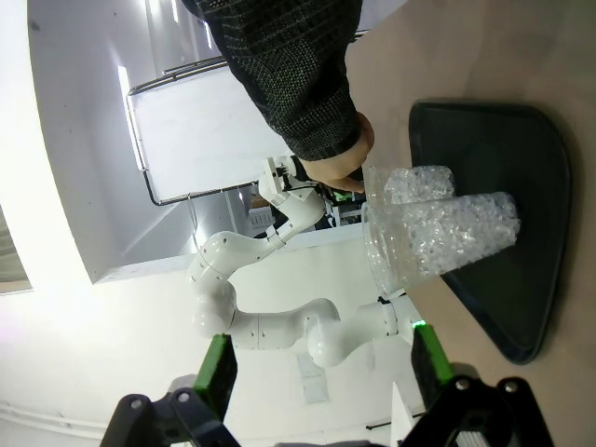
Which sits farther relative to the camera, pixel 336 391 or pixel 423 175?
pixel 336 391

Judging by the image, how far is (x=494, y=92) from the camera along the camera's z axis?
10.58 inches

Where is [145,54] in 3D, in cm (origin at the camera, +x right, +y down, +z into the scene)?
(-187.1, -218.6, 336.2)

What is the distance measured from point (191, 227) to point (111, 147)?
1745mm

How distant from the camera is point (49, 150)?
1.821 metres

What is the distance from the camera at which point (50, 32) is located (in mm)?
1732

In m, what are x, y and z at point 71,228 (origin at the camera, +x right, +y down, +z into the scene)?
(-1.611, -0.031, 1.974)

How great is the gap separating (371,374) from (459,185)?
7.518ft

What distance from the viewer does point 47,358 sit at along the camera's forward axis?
2168mm

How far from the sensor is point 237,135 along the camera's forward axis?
226.5cm

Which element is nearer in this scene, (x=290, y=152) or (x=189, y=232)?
(x=290, y=152)

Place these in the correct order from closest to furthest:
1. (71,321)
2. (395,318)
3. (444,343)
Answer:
(444,343) → (395,318) → (71,321)

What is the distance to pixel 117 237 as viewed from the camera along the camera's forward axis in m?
2.542

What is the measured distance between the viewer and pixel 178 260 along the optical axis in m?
2.130

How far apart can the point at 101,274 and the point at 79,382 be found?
1.051 metres

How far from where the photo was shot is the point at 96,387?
2249mm

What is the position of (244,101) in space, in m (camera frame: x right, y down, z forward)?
(-0.382, -0.930, 2.198)

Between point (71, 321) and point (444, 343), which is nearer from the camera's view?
point (444, 343)

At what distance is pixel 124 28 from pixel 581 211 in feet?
13.520

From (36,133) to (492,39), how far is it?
2.525m

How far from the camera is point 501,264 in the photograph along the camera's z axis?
12.75 inches

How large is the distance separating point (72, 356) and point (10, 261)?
1225 mm

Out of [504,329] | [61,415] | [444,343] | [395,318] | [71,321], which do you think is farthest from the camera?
[61,415]
